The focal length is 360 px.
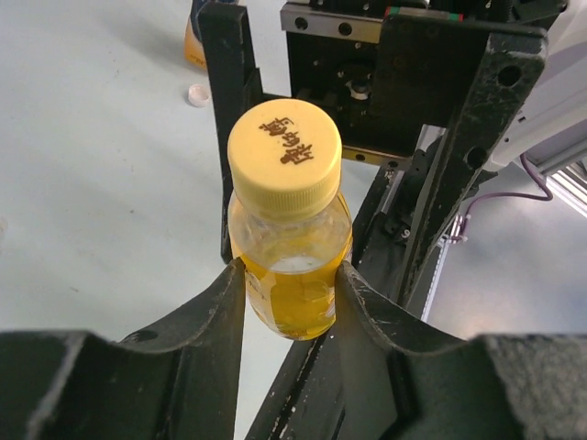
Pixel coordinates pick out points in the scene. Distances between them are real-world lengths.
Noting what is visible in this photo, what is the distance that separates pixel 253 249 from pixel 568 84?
0.42m

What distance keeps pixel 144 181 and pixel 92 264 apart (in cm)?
11.7

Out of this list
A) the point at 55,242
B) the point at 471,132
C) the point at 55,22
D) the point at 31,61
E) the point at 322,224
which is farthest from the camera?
the point at 55,22

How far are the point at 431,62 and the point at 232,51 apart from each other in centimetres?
8.6

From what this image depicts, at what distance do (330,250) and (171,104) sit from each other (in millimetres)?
456

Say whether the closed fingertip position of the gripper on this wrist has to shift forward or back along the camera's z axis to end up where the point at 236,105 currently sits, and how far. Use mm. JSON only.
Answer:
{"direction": "forward", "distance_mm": 24}

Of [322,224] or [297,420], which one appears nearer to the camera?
[322,224]

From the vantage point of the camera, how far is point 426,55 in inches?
5.83

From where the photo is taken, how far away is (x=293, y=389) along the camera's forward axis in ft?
1.36

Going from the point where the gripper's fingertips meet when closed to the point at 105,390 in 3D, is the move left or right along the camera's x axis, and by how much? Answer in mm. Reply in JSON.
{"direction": "left", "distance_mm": 21}

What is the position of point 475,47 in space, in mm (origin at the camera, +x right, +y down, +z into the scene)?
(70, -69, 140)

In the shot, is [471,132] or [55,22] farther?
[55,22]

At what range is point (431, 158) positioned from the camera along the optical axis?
2.037ft

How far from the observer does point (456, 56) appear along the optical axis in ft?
0.47

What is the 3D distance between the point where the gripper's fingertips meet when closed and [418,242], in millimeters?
61

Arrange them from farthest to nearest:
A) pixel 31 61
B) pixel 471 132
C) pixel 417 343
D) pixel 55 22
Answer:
pixel 55 22 → pixel 31 61 → pixel 471 132 → pixel 417 343

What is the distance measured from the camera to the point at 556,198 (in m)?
0.76

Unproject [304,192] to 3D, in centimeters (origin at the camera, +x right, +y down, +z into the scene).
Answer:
(0.2, -0.7, 8.5)

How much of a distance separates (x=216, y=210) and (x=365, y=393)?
41.0 cm

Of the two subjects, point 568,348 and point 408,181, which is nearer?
point 568,348

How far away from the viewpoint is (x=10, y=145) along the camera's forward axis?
0.40 m

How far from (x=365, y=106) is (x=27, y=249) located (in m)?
0.38

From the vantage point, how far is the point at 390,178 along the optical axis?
0.61 metres

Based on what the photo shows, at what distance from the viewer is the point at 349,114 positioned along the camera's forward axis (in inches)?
7.88

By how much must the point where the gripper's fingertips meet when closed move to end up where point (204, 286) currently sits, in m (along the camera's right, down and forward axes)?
(-0.107, 0.057, 0.274)

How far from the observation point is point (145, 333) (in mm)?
76

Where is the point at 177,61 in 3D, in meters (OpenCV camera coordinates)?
(-0.179, -0.241, 0.533)
